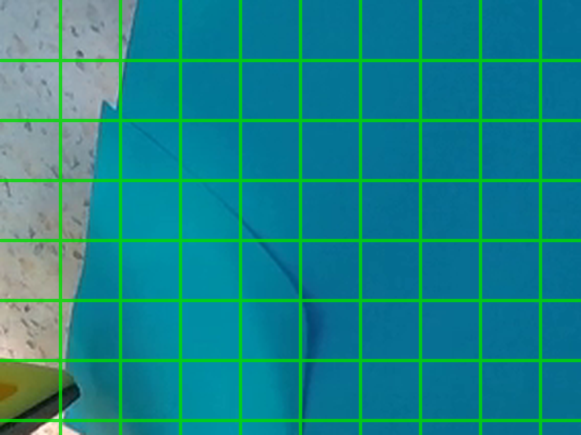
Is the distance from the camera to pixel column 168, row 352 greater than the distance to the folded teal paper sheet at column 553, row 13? yes
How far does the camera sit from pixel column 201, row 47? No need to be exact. 0.13 m
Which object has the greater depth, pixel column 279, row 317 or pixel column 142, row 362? pixel column 142, row 362
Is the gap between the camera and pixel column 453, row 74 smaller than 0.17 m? yes
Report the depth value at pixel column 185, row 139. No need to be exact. 0.14 m
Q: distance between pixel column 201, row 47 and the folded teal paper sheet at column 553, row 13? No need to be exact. 0.06 m
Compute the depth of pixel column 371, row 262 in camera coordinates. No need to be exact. 0.13 m
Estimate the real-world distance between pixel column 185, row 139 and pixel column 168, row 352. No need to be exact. 0.04 m
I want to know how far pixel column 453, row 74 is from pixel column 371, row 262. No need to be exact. 0.03 m
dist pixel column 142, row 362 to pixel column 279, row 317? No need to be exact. 0.04 m
